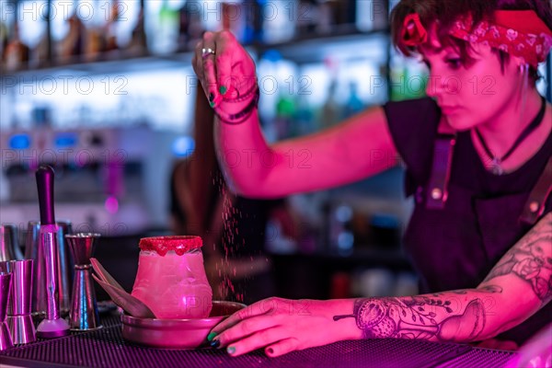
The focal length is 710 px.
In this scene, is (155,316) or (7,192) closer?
(155,316)

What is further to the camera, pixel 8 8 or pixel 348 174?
pixel 8 8

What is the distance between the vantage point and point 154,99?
181 inches

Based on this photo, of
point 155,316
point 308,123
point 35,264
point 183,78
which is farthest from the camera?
point 183,78

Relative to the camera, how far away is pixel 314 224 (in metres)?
3.76

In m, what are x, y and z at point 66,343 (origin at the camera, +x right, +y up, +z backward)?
(-0.32, -0.24, -1.08)

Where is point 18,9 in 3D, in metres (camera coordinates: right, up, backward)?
(-1.79, 1.21, -4.97)

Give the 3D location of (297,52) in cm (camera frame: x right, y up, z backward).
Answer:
(11, 69, -374)

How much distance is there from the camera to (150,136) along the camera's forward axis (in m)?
4.09

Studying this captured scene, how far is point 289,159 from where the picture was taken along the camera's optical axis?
1.86 meters

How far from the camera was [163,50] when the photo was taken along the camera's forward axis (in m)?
4.15

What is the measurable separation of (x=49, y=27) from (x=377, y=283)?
9.32 ft

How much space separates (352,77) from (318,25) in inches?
13.1

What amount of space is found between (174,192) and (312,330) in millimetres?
2327

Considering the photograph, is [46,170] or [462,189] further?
[462,189]

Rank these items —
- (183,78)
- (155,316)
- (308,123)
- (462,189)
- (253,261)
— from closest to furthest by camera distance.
(155,316)
(462,189)
(253,261)
(308,123)
(183,78)

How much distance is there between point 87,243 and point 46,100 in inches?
163

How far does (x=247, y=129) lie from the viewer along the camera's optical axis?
163cm

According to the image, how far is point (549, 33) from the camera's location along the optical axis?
160 centimetres

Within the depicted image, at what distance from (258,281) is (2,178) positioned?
2458mm

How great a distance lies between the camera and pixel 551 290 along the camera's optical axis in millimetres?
1444

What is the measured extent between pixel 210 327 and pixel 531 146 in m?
1.02

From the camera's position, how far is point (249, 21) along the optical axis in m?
3.79
